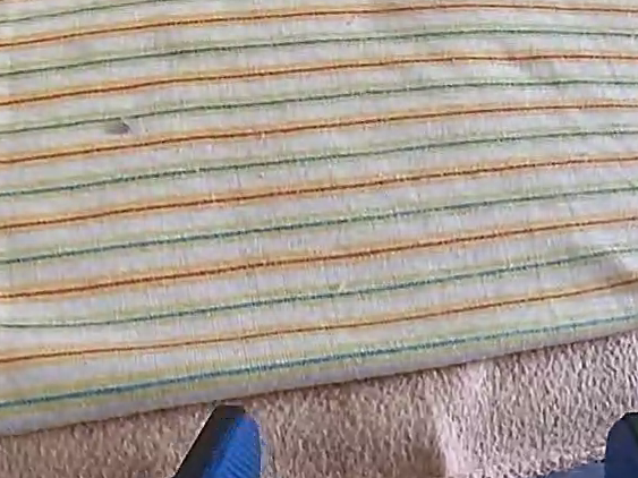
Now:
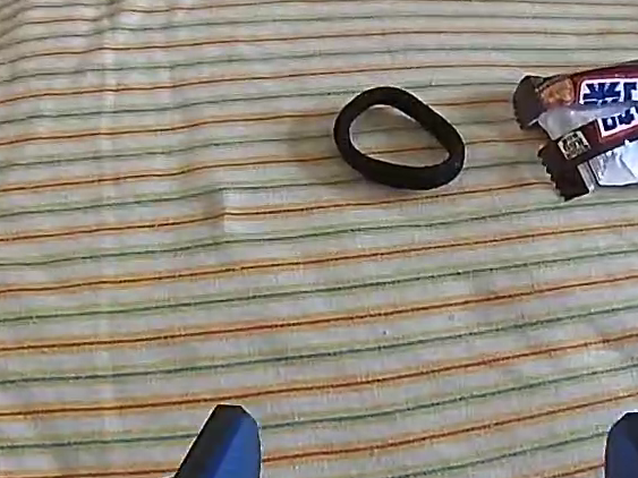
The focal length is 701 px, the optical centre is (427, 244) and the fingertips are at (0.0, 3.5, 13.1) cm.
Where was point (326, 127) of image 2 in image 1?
out of view
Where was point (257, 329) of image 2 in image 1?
[155, 26]
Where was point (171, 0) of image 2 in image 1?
out of view
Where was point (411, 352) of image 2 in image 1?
[307, 50]
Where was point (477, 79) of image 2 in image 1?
out of view
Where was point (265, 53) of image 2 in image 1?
out of view
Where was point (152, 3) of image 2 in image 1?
out of view
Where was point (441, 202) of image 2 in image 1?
out of view
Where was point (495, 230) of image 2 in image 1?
out of view
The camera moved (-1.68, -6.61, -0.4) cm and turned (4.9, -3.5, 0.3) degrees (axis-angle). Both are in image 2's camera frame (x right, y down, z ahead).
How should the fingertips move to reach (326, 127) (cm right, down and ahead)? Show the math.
Match in image 1: out of view, so can't triangulate
Depth by eye ≈ 22.2 cm
Right of the camera = (x - centre x) × depth / focal length = (326 - 427) × 22.2 / 701 = -3.2 cm
Down from the camera = (y - centre y) × depth / focal length = (127 - 244) × 22.2 / 701 = -3.7 cm
From the fingertips = (right, down, depth) - fingertips = (-3.2, -3.7, 22.2) - (0.0, 3.5, 13.1) = (-3.2, -7.2, 9.1) cm
Would the fingertips close on that exact spot? no
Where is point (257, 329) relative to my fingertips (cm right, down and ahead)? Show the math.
Match in image 1: (155, 26)
Lens distortion: too large to triangulate
Depth by eye ≈ 18.5 cm
Right of the camera = (x - centre x) × depth / focal length = (257 - 427) × 18.5 / 701 = -4.5 cm
Down from the camera = (y - centre y) × depth / focal length = (329 - 244) × 18.5 / 701 = 2.2 cm
From the fingertips = (right, down, depth) - fingertips = (-4.5, 2.2, 18.5) - (0.0, 3.5, 13.1) = (-4.5, -1.3, 5.4) cm
Would the fingertips close on that exact spot? no
